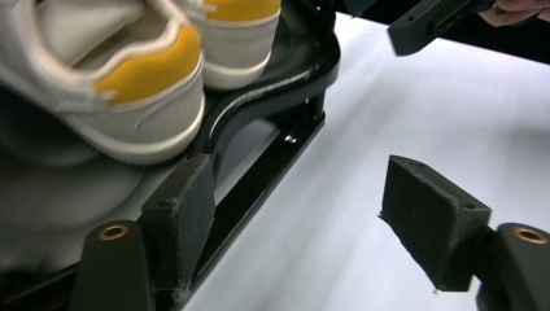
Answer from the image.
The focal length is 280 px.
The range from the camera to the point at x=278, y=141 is 11.3 in.
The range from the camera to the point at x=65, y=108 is 4.6 in.
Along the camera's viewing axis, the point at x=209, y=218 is 3.7 in out.
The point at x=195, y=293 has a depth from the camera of 8.4 in.
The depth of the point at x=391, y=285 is 8.4 in.
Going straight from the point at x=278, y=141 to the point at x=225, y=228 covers 4.0 in.
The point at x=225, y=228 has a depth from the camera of 9.1 in.
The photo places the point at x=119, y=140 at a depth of 5.3 in.
